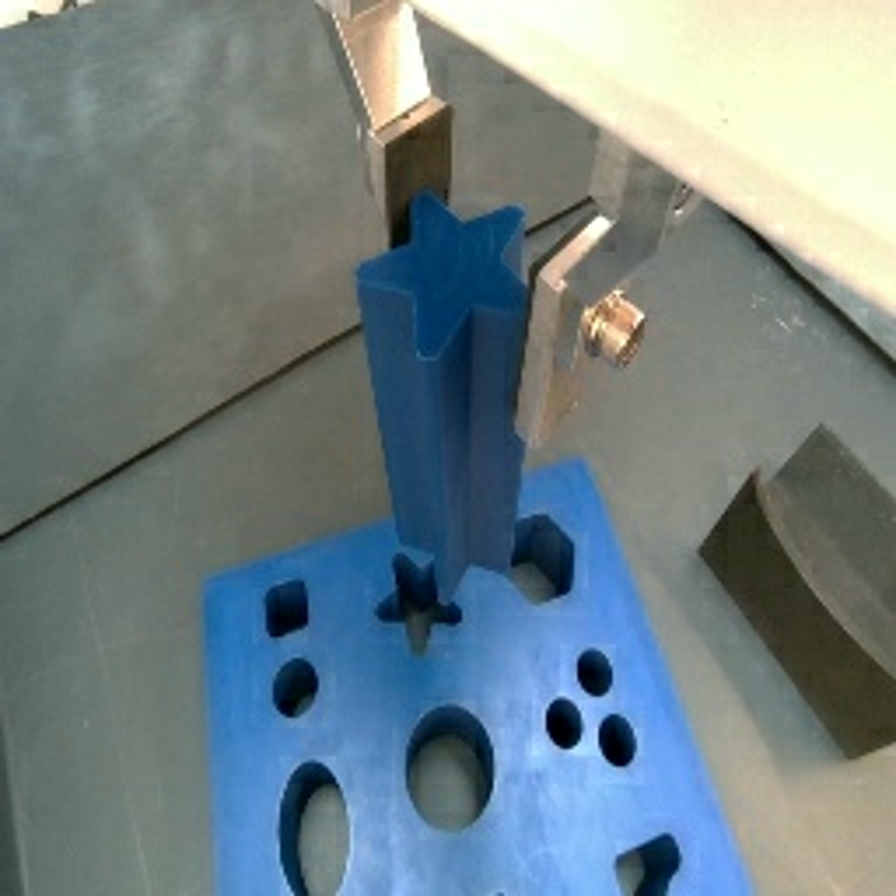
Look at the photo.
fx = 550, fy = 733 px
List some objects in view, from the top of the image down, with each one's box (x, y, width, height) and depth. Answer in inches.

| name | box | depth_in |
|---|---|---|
| dark curved block | [700, 427, 196, 329] | 14.2 |
| blue board with holes | [206, 462, 546, 434] | 11.1 |

